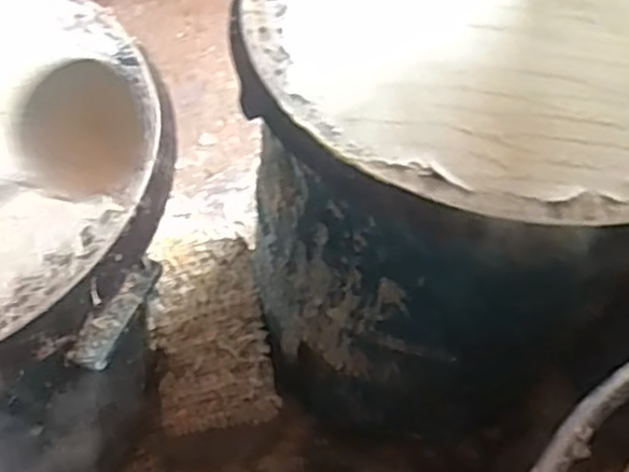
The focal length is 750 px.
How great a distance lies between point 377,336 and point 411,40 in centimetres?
43.8

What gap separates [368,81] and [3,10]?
471 millimetres

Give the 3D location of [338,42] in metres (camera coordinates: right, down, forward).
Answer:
(0.026, -0.229, 0.887)

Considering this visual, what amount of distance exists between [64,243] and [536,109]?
20.36 inches

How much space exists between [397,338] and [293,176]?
0.29m

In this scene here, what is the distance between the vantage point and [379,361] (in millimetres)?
1158

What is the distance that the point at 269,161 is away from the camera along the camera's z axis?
1057mm

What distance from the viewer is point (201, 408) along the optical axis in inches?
48.24

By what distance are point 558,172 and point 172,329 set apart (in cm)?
74.2

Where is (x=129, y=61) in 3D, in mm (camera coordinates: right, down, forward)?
(-223, -209, 872)

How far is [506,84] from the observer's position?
0.85 meters

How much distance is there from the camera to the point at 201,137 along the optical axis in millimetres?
1802

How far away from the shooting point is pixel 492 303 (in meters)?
1.03

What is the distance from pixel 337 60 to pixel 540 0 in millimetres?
273

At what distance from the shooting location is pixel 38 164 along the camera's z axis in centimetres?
55.6

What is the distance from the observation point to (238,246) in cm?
141.6

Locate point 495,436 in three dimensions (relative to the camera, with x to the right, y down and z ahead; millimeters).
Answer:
(307, 346, 1363)

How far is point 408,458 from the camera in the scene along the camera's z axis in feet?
4.47
